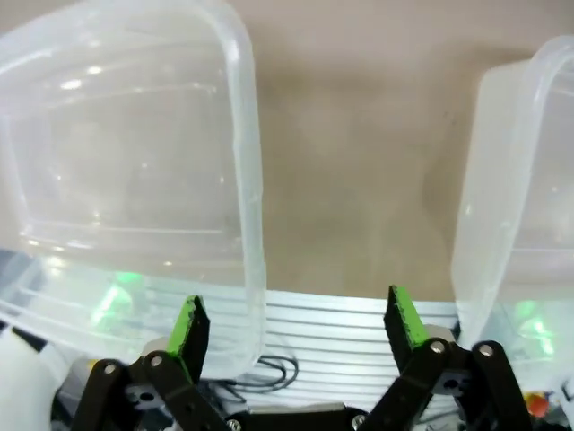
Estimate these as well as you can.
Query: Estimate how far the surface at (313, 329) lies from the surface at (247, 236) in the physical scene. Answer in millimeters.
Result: roughly 287 mm
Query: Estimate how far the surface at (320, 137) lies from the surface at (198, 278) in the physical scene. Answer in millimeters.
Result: roughly 158 mm
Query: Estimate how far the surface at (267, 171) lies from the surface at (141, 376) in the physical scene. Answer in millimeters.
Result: roughly 161 mm
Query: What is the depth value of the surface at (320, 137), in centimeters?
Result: roughly 20.7 cm
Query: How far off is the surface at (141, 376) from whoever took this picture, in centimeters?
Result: roughly 9.0 cm
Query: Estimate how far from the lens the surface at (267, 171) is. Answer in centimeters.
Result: roughly 22.3 cm
